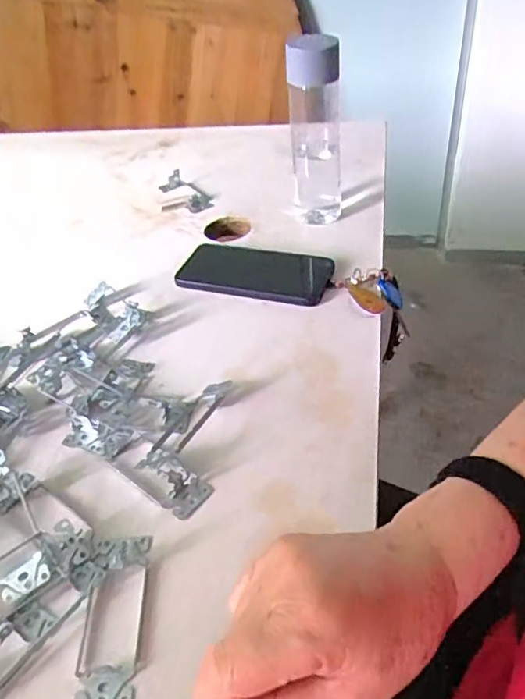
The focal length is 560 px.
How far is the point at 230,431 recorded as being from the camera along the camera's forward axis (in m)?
0.46

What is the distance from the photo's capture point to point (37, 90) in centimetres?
151.9

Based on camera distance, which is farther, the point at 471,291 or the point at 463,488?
the point at 471,291

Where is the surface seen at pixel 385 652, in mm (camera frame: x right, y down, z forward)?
(56, 138, 255)

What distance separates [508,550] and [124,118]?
1585 mm

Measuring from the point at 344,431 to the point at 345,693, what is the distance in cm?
21.5

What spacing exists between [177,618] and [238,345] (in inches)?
9.64

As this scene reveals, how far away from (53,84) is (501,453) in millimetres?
1585

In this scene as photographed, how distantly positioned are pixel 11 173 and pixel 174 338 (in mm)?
599

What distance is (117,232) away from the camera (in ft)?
2.35

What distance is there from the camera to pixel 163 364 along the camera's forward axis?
1.715ft

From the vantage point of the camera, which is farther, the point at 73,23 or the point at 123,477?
the point at 73,23

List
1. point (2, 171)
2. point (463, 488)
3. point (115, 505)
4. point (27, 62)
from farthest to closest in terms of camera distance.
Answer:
point (27, 62) → point (2, 171) → point (115, 505) → point (463, 488)

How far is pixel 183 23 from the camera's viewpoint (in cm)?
142.3

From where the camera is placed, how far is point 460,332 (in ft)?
5.50

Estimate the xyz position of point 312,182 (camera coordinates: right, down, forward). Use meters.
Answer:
(0.061, -0.201, 0.677)

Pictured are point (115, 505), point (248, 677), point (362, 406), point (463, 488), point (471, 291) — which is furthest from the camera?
point (471, 291)

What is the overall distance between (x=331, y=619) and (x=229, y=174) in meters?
0.65

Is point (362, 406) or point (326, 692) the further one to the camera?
point (362, 406)

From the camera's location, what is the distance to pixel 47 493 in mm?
431

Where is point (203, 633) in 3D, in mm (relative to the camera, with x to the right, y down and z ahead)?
(-36, 173, 343)

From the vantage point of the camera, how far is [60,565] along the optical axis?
1.229 ft

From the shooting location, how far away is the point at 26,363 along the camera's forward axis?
1.782 feet
